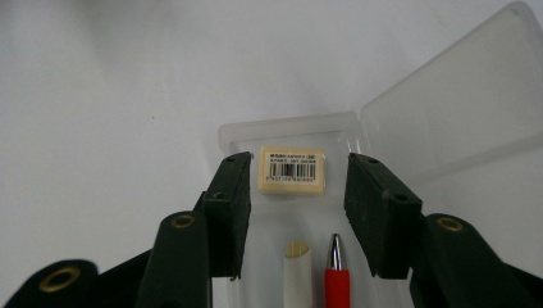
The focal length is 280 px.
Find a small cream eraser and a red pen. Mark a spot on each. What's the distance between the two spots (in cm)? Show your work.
Small cream eraser: pixel (291, 170), depth ≈ 13.9 cm
Red pen: pixel (336, 273), depth ≈ 12.6 cm
Gap across the image ≈ 5.0 cm
Depth gap = 13.9 - 12.6 = 1.3 cm
Straight-line distance = √(gap across the image² + depth gap²) = √(5.0² + 1.3²) = 5.2 cm
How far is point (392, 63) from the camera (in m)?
0.175
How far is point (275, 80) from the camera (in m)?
0.172
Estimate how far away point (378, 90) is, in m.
0.170
